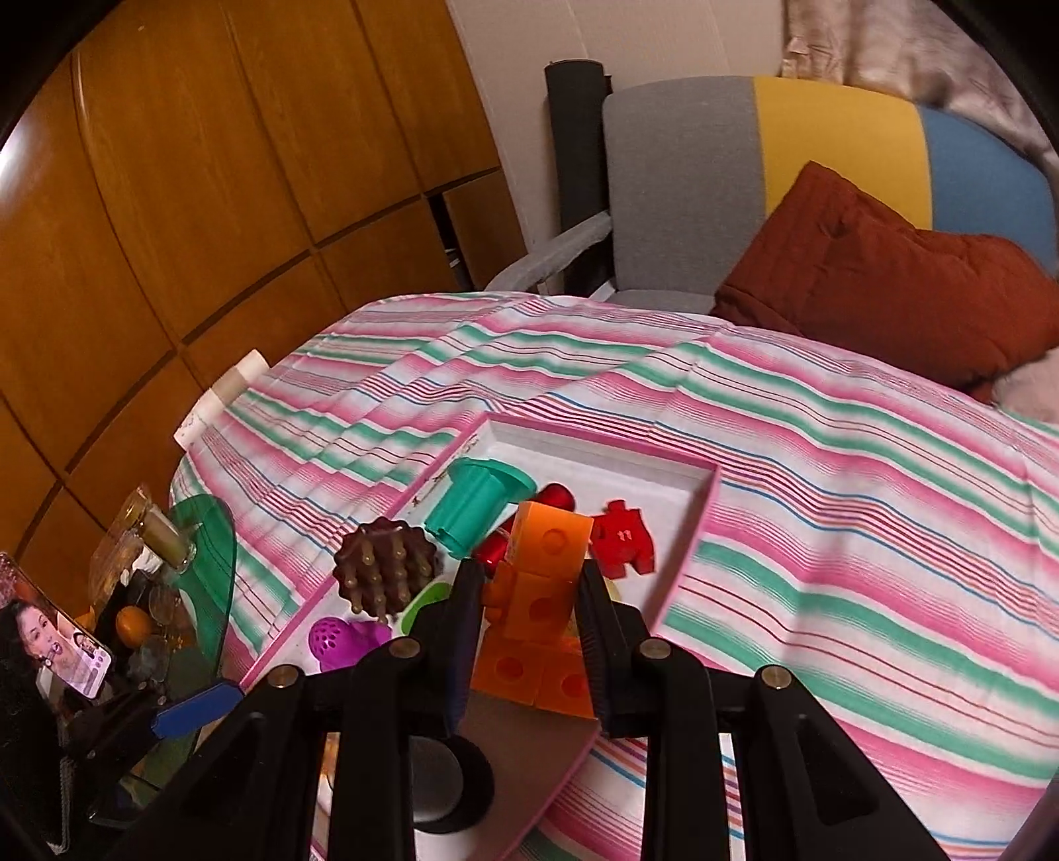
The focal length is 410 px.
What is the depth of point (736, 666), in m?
0.166
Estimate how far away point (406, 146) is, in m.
0.840
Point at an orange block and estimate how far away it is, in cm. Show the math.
Pixel: (549, 539)
Opposite edges: (510, 533), (586, 552)
Apparent size = √((586 − 510)² + (552 − 533)²) = 78 px
Physical size ≈ 2.2 cm
Depth = focal length × physical size ÷ apparent size = 410 × 2.2 ÷ 78 = 11.6 cm
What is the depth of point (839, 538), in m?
0.191
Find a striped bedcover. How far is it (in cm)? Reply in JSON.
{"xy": [803, 563], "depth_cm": 19.5}
